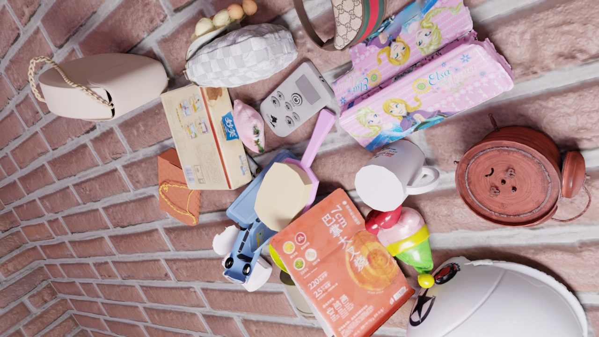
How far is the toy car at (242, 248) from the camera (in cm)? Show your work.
Edge pixels: (259, 221), (231, 281)
Actual size ≈ 14.0 cm
Apparent size = sqrt((259 - 231)^2 + (281 - 221)^2) = 66 px
Focal length ≈ 430 px
Depth = focal length * actual size / apparent size = 430 * 14.0 / 66 = 91.2 cm
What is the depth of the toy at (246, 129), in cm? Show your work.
Edge pixels: (239, 99), (258, 153)
Actual size ≈ 10.4 cm
Apparent size = sqrt((258 - 239)^2 + (153 - 99)^2) = 57 px
Depth = focal length * actual size / apparent size = 430 * 10.4 / 57 = 78.5 cm
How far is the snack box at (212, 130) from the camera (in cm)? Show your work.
Edge pixels: (191, 84), (221, 190)
Actual size ≈ 21.7 cm
Apparent size = sqrt((221 - 191)^2 + (190 - 84)^2) = 110 px
Depth = focal length * actual size / apparent size = 430 * 21.7 / 110 = 84.8 cm
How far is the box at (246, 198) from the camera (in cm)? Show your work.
Edge pixels: (295, 155), (235, 221)
Actual size ≈ 17.2 cm
Apparent size = sqrt((295 - 235)^2 + (221 - 155)^2) = 89 px
Depth = focal length * actual size / apparent size = 430 * 17.2 / 89 = 83.1 cm
